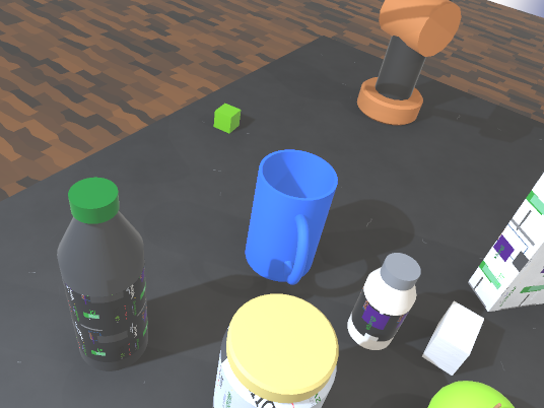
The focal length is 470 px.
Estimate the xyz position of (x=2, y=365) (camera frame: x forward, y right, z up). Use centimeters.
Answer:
(37.3, -22.0, -13.2)

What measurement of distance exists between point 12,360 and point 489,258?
1.491 ft

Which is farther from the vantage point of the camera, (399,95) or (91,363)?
(399,95)

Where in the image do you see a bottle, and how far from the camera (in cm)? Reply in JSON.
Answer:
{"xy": [384, 301], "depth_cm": 39.6}

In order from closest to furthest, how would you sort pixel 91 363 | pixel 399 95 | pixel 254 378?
pixel 254 378 < pixel 91 363 < pixel 399 95

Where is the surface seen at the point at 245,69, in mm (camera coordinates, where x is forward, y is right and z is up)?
(2635, -153, 762)

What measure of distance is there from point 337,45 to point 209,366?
2.428ft

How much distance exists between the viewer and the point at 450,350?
418mm

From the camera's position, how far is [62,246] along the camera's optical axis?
30.9 centimetres

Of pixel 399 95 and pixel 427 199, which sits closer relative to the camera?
pixel 427 199

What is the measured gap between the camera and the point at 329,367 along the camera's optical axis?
0.283 m

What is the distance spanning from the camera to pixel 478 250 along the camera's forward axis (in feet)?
1.843

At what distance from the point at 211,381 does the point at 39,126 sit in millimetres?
1913

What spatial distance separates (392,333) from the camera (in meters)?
0.424

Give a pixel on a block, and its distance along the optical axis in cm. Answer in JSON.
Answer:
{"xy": [454, 338], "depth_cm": 41.8}

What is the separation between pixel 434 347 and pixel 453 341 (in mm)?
19

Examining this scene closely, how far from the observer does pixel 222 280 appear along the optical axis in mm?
471

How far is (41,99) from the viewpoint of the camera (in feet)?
6.968

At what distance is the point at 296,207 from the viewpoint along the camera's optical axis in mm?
411

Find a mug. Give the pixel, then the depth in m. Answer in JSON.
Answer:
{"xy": [288, 213], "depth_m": 0.417}
